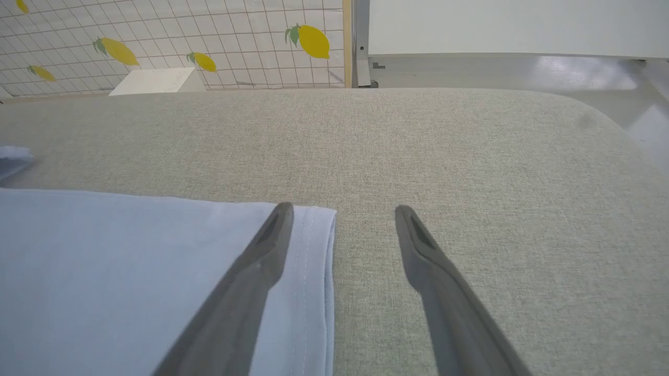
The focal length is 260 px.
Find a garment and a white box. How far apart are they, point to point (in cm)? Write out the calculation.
Garment: at (130, 271), depth ≈ 16.6 cm
White box: at (157, 81), depth ≈ 75.4 cm
Offset across the image ≈ 54.1 cm
Depth offset = 75.4 − 16.6 = 58.8 cm
Straight-line distance = √(offset across the image² + depth offset²) = √(54.1² + 58.8²) = 79.9 cm
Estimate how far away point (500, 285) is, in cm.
15.6
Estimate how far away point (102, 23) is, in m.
0.687
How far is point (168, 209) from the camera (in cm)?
19.4
